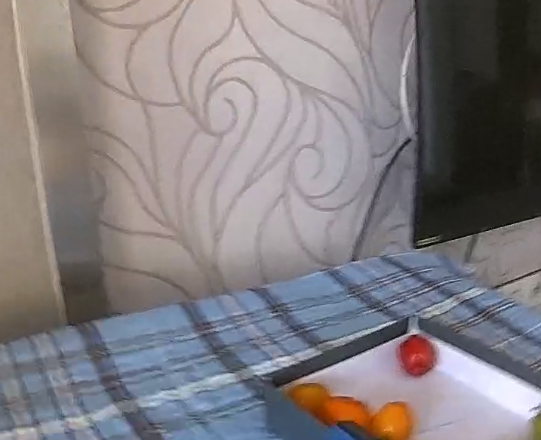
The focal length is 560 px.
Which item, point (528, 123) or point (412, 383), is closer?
point (412, 383)

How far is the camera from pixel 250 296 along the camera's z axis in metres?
0.596

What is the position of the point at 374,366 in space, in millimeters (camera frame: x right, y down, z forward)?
(91, 120, 464)

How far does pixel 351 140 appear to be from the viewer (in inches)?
32.15

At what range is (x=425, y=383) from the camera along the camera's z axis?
455mm

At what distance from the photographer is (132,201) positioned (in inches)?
26.09

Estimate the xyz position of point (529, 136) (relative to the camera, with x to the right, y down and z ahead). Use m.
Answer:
(0.462, -0.155, 0.917)

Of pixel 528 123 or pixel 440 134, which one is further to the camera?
pixel 528 123

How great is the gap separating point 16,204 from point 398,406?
0.417 meters

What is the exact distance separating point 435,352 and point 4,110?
468 mm

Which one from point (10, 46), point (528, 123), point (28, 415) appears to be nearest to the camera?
point (28, 415)

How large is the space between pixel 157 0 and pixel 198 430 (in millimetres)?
477

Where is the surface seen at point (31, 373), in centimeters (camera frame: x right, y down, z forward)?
(-20.5, 13.2, 44.4)

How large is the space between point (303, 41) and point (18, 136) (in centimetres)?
39.7

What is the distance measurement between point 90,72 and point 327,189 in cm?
37.4

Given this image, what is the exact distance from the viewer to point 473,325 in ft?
1.833

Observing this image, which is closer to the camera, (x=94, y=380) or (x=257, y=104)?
(x=94, y=380)

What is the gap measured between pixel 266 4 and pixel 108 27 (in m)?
0.211

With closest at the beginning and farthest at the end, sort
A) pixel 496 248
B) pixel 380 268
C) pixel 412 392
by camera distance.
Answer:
pixel 412 392 < pixel 380 268 < pixel 496 248

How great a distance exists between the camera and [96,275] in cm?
59.4

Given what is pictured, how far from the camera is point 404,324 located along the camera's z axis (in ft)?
1.618

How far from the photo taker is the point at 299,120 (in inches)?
29.99

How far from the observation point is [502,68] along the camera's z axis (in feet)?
2.741
